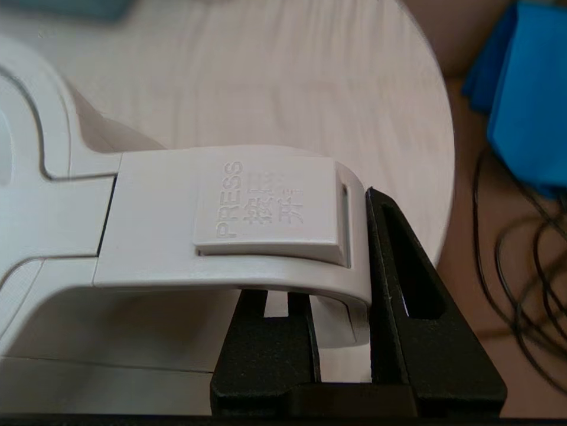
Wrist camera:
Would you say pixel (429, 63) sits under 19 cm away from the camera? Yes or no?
No
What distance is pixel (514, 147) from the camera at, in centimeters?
Around 51.9 cm
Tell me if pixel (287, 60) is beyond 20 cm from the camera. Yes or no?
Yes
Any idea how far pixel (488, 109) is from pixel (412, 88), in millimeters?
Around 382 mm
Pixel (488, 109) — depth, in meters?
Around 0.621 m
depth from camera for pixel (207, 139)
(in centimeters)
Around 33.6 cm
